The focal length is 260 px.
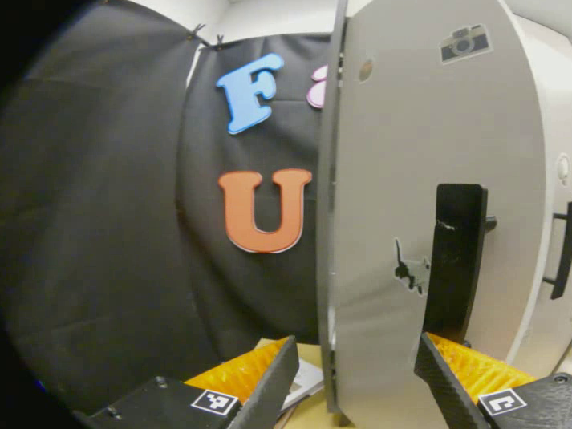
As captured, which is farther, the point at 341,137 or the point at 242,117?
the point at 242,117

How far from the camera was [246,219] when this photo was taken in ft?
2.81

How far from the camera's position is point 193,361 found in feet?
2.48

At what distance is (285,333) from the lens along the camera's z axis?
88.0 centimetres

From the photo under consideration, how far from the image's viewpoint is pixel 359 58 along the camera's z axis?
247 millimetres

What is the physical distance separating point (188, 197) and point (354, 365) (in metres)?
0.80

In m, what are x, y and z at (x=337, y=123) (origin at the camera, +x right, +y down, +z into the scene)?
(0.056, -0.126, 0.292)

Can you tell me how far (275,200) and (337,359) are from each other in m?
0.59

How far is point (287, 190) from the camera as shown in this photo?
820 millimetres

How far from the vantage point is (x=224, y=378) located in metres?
0.09

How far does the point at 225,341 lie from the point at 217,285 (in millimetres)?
287

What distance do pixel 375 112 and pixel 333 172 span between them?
0.326 ft

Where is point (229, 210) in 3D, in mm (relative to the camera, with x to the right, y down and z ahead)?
(-194, -16, 863)

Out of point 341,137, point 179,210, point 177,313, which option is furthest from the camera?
point 179,210

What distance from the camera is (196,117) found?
2.838 feet

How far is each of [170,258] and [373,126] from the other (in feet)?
2.57

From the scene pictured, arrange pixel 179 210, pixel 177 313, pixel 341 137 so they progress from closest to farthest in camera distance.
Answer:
pixel 341 137 < pixel 177 313 < pixel 179 210

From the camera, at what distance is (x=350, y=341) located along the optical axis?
0.29 m

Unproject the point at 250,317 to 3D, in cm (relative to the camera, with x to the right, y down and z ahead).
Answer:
(-15.6, 43.2, 89.7)

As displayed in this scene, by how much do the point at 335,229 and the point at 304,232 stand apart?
0.52 meters

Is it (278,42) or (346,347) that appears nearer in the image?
(346,347)

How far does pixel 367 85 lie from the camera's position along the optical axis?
0.769 ft

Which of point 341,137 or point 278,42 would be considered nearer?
point 341,137
